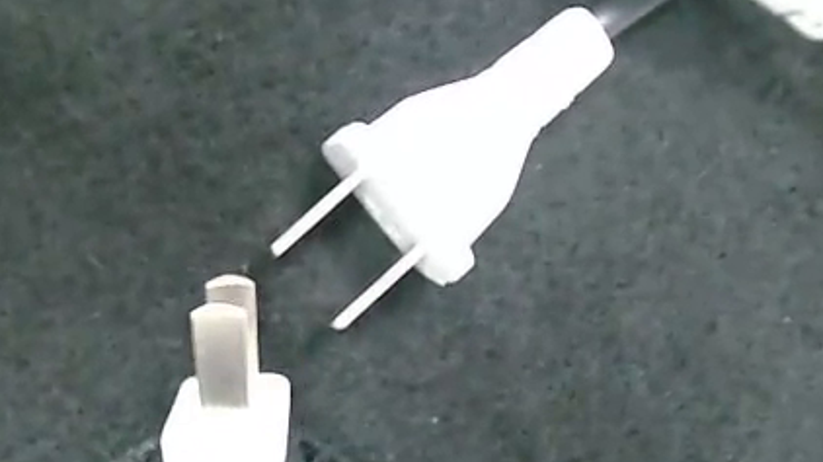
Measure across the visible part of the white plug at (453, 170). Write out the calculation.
Physical size ≈ 1.9 cm
Endpoints: (415, 96), (484, 229)
Apparent size = √((484 - 415)² + (229 - 96)²) = 150 px
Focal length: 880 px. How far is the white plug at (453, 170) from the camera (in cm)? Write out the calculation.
Depth = focal length × physical size / apparent size = 880 × 1.9 / 150 = 11.1 cm
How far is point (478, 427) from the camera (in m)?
0.131
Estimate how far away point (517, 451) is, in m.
0.133
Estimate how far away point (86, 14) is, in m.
0.110
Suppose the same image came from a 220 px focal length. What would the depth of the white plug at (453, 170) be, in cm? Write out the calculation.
Depth = focal length × physical size / apparent size = 220 × 1.9 / 150 = 2.8 cm
